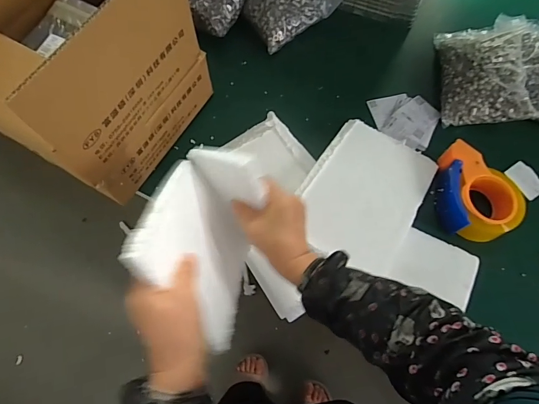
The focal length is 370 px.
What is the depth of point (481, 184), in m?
0.54
